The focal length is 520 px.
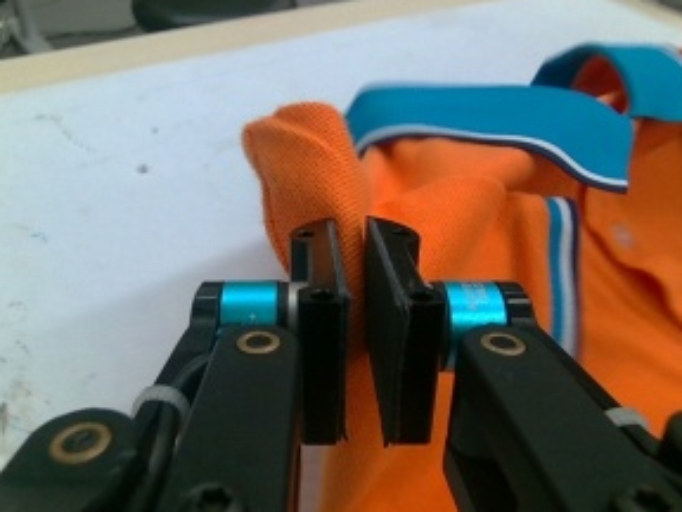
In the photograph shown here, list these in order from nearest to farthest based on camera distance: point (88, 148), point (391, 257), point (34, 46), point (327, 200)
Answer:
point (391, 257), point (327, 200), point (88, 148), point (34, 46)

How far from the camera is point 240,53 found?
13.26 inches

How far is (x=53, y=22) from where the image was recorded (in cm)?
168.8

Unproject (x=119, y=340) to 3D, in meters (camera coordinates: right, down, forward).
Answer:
(-0.079, 0.030, 0.178)

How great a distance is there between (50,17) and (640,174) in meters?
2.006

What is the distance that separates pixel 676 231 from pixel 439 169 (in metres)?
0.160

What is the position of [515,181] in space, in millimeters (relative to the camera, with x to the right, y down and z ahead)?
(64, -28, 195)

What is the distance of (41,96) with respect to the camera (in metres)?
0.269

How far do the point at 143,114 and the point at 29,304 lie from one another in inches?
5.19

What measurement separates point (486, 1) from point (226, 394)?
50.8 centimetres

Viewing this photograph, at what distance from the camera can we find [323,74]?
0.336m

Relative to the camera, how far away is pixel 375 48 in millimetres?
374

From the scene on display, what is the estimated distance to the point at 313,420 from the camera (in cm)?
8.8

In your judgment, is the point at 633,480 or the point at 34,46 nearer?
the point at 633,480

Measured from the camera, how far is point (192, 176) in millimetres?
245

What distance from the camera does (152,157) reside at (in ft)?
0.818

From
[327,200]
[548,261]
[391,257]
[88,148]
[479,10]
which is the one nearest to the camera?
[391,257]

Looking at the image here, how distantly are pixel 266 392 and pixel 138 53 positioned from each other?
0.320 m

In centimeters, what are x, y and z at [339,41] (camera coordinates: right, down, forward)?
(-0.1, -15.5, 37.3)

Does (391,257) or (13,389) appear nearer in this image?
(391,257)

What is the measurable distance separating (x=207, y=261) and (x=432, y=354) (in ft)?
0.474

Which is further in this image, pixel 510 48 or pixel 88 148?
pixel 510 48

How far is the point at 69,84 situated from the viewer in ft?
0.924
